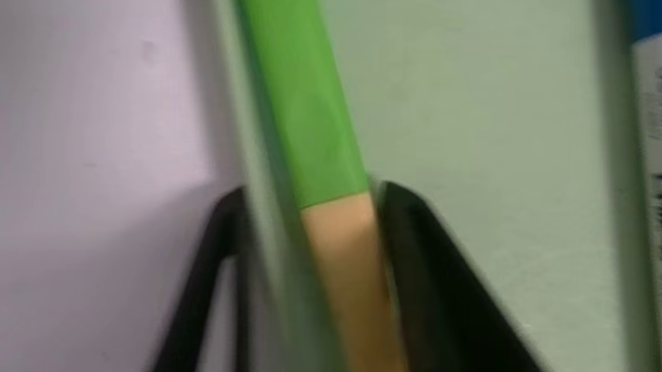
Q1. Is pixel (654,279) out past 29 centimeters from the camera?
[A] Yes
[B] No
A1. [B] No

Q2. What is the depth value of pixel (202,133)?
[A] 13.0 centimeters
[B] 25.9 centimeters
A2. [A] 13.0 centimeters

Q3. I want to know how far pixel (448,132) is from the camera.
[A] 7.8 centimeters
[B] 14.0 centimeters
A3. [B] 14.0 centimeters

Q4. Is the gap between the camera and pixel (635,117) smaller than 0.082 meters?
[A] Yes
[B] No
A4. [B] No

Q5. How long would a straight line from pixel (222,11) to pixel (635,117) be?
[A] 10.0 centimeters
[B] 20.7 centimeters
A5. [A] 10.0 centimeters

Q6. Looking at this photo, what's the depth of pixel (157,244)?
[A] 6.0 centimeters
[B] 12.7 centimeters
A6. [B] 12.7 centimeters

